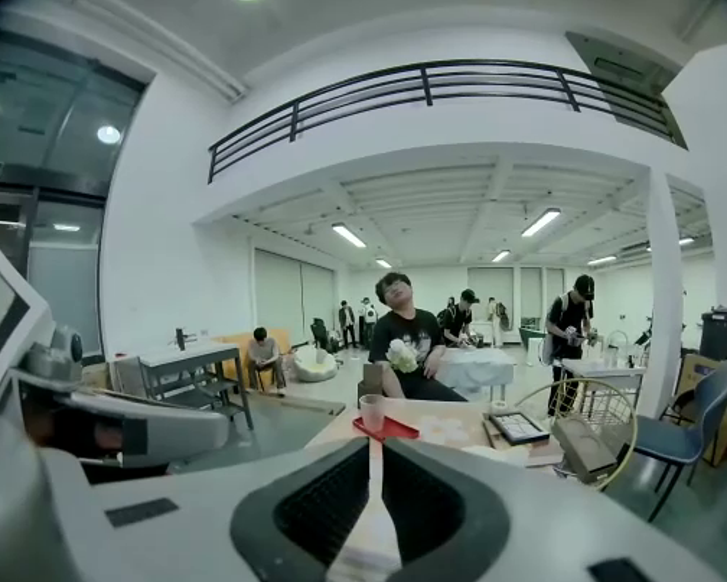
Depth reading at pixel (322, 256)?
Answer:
Pixel (322, 256) sits about 5.50 m away.
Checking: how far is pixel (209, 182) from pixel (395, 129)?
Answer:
Close to 2.61 m.
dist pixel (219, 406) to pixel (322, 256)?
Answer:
~4.28 m
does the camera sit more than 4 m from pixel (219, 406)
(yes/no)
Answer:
No.
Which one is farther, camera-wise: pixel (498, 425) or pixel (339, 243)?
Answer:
Probably pixel (339, 243).
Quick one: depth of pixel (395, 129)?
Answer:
I'd say 1.73 m.
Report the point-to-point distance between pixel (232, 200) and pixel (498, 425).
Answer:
About 2.98 m, straight-line.
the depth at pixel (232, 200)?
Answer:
I'd say 2.29 m.
